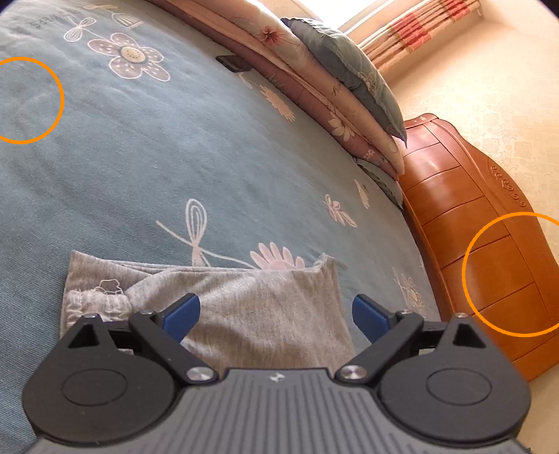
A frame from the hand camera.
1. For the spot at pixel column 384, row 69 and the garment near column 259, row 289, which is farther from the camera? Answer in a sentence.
The more distant is the spot at pixel column 384, row 69.
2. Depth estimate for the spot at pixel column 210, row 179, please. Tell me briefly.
12.4 in from the camera.
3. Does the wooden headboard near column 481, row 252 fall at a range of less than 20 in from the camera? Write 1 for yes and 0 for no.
0
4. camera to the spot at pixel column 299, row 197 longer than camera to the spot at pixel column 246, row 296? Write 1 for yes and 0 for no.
1
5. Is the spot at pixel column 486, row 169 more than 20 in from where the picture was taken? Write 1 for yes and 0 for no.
1
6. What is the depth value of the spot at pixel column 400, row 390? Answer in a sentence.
I'd say 1.9 in.
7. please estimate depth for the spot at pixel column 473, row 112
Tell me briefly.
49.6 in or so.
